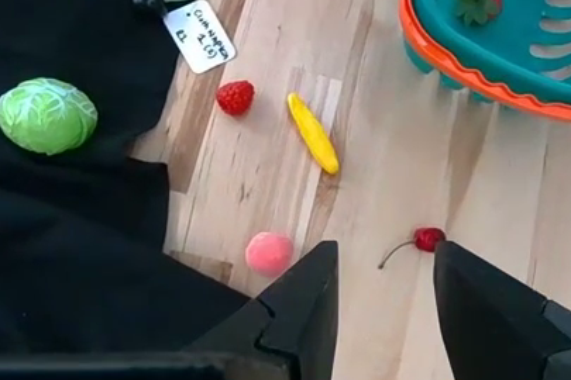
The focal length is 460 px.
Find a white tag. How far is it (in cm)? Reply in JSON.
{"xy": [191, 21], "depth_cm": 33.8}
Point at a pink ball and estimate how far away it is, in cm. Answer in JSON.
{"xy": [269, 249], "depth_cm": 30.9}
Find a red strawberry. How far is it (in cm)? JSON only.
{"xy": [234, 95], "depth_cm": 32.3}
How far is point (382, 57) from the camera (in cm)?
36.6
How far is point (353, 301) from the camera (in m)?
0.33
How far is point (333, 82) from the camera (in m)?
0.35
